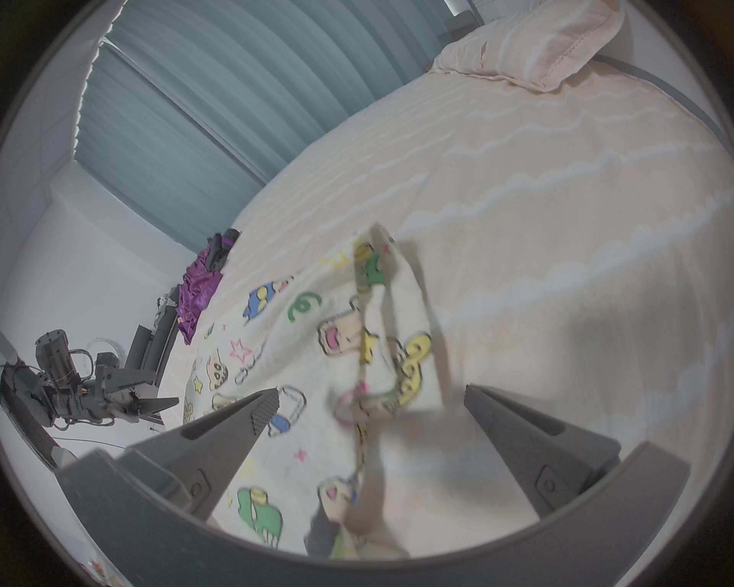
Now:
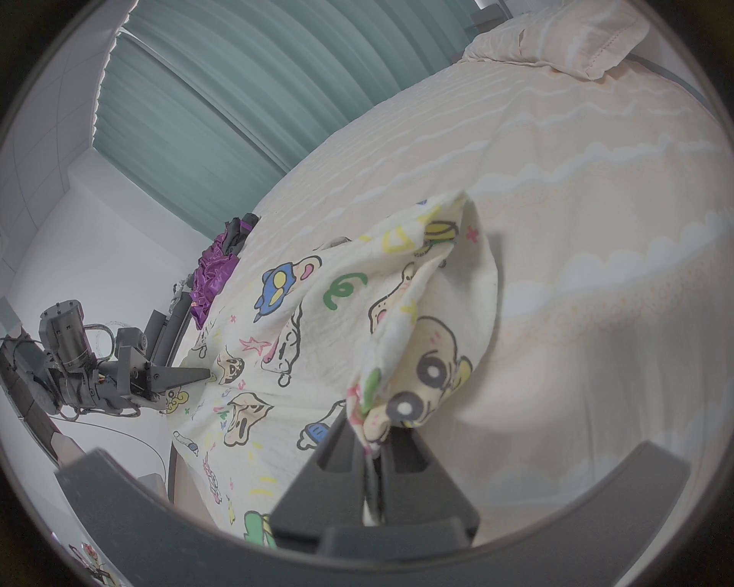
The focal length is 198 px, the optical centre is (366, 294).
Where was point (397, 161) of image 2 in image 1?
[355, 191]
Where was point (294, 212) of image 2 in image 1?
[271, 232]
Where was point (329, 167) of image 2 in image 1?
[303, 187]
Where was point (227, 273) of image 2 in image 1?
[212, 289]
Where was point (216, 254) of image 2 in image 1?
[200, 270]
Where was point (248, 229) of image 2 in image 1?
[229, 245]
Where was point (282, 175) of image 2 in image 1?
[261, 186]
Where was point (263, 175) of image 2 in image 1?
[243, 185]
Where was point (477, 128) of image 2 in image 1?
[422, 159]
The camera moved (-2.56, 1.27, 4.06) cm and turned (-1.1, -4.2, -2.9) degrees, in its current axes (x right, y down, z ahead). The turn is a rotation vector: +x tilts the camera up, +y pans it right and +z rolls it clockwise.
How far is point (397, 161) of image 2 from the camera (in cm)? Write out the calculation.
In image 1: (355, 191)
Lens distortion: too large to triangulate
Depth by eye ≈ 20.4 cm
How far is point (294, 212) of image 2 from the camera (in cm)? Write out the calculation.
In image 1: (271, 232)
Lens distortion: too large to triangulate
Depth by eye ≈ 36.8 cm
